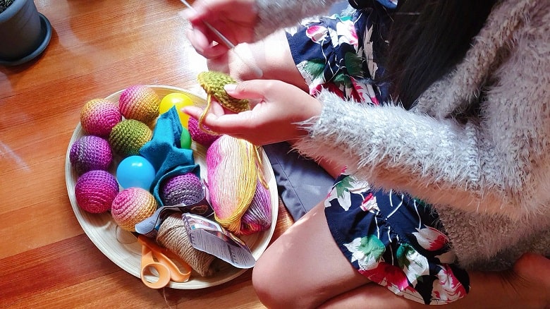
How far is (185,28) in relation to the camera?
121 centimetres

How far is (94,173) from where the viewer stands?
36.9 inches

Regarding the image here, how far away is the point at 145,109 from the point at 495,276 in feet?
2.36

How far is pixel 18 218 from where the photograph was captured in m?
0.99

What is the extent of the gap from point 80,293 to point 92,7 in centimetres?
71

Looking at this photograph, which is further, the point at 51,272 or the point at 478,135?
the point at 51,272

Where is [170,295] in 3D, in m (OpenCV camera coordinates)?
(-0.20, 0.27, 0.93)

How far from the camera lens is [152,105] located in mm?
1013

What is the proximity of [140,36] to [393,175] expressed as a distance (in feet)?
2.69

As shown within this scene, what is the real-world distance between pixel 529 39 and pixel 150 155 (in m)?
0.71

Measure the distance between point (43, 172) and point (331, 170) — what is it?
2.00 ft

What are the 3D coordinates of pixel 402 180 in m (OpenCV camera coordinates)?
(0.16, 0.03, 0.61)

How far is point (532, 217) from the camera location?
0.66 metres

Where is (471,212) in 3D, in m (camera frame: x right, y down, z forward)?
(0.26, 0.08, 0.65)

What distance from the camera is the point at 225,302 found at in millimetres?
936

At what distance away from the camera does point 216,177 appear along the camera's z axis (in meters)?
0.95

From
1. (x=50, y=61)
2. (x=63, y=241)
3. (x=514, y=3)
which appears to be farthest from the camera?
(x=50, y=61)

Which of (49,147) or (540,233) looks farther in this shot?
(49,147)

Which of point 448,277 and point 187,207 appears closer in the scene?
point 448,277

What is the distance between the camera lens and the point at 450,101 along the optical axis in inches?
23.4

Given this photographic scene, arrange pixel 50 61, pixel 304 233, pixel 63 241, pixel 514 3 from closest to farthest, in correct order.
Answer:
pixel 514 3, pixel 304 233, pixel 63 241, pixel 50 61

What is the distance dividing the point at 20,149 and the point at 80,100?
0.17 meters

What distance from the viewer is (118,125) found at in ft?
3.20
